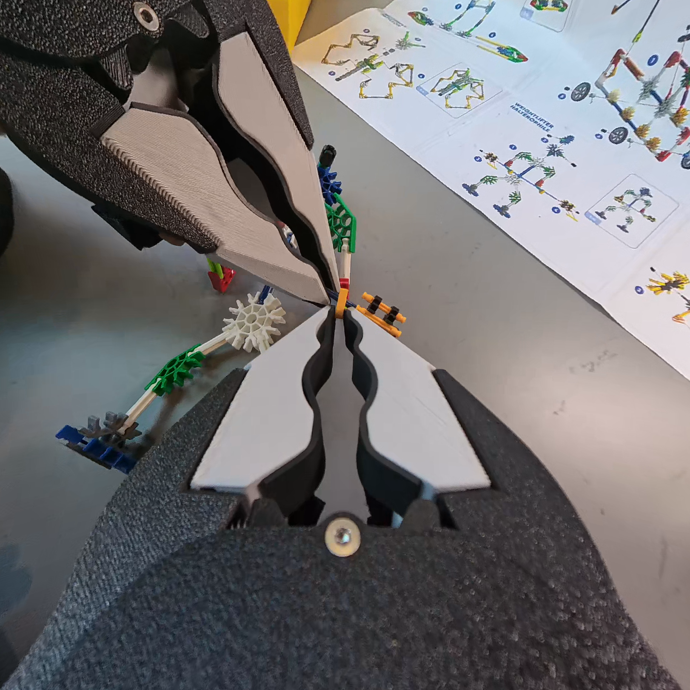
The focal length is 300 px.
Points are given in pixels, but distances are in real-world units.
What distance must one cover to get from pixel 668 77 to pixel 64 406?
50.1cm

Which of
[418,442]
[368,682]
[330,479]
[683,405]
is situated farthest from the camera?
[683,405]

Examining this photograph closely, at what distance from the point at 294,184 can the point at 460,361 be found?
5.55 inches

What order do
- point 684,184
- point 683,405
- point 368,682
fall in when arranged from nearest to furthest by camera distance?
1. point 368,682
2. point 683,405
3. point 684,184

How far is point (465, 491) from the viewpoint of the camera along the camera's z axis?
2.51 inches

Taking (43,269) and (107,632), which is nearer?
(107,632)

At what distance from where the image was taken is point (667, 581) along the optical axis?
0.16 m

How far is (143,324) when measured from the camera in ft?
0.64

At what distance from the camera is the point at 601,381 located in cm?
19.5

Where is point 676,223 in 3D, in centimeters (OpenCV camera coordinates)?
(26.6, -9.7, 24.5)

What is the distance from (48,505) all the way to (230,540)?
0.581 ft

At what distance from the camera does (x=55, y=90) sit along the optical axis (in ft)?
0.24

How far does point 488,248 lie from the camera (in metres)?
0.23

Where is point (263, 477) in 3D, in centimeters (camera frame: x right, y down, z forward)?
(-1.7, 2.8, 6.5)

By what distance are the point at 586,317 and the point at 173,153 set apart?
0.25m

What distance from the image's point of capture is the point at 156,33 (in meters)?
0.08

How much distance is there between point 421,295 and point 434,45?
0.30m

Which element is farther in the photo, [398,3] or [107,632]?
[398,3]

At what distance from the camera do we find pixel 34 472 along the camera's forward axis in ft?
0.53

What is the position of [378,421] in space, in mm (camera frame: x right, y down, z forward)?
(9, 20, 79)

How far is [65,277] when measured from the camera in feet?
0.67

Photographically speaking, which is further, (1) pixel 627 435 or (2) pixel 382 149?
(2) pixel 382 149

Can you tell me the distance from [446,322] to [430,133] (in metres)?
0.19
